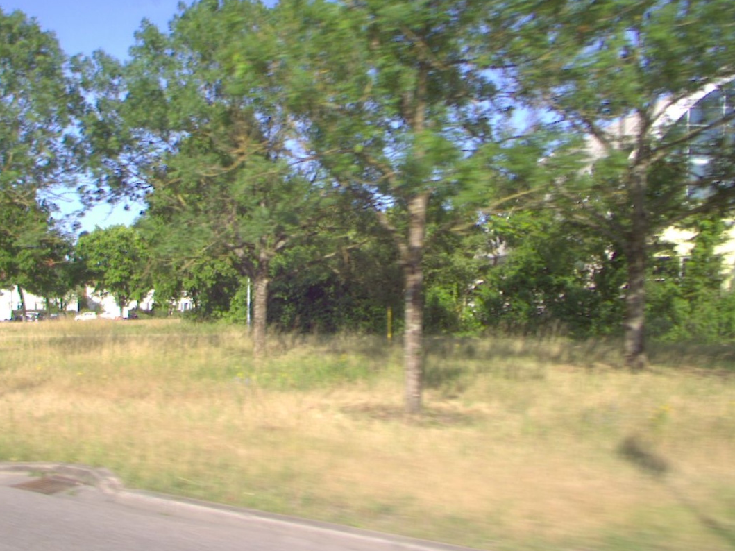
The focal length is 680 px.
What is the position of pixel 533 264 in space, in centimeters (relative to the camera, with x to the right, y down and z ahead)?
(659, -36, 2866)

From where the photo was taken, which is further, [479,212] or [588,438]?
[588,438]

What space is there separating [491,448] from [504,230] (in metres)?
22.0

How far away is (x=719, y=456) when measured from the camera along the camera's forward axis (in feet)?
25.1

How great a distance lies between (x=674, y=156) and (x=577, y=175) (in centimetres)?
1184

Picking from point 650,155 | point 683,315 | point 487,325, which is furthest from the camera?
point 487,325

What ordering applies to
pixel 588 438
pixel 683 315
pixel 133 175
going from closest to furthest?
pixel 588 438, pixel 133 175, pixel 683 315

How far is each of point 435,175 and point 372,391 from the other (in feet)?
20.0

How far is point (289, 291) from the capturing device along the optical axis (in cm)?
3362

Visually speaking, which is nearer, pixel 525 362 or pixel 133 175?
pixel 525 362

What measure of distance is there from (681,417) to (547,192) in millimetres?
3284

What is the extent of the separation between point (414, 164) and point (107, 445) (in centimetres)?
465

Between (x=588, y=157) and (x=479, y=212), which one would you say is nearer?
(x=479, y=212)

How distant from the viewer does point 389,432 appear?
8.47m

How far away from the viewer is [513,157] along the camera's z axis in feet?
27.9

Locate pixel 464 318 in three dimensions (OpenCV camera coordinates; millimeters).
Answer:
(4255, 1881, 31117)

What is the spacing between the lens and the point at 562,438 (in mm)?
8434

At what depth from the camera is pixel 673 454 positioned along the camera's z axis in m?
7.89

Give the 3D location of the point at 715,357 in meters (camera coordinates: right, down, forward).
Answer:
(8.15, 1.92, 17.22)

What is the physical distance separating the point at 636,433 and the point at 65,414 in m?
7.78

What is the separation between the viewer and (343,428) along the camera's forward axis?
9099 millimetres

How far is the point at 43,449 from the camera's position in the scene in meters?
7.06

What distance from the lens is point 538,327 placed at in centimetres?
2918
